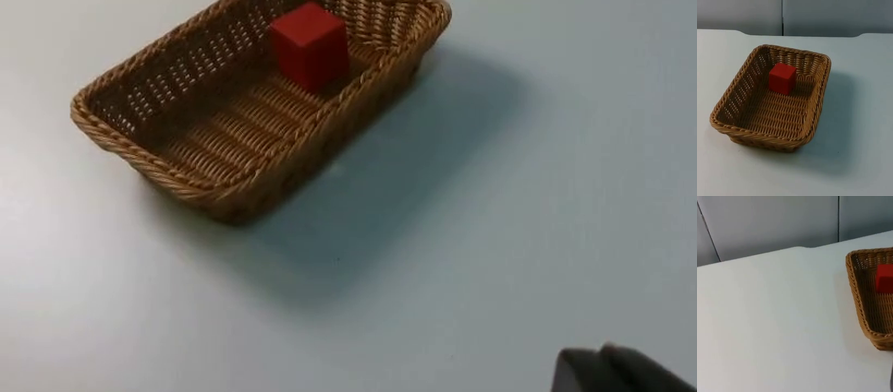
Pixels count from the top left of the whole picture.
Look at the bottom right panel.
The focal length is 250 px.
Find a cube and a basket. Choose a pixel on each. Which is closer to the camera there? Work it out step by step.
Cube: at (888, 278), depth ≈ 58.1 cm
Basket: at (861, 302), depth ≈ 51.8 cm
Comparison: 51.8 < 58.1
Closer to the camera: basket
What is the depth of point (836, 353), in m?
0.50
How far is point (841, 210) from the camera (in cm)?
81.0
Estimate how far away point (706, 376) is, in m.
0.48
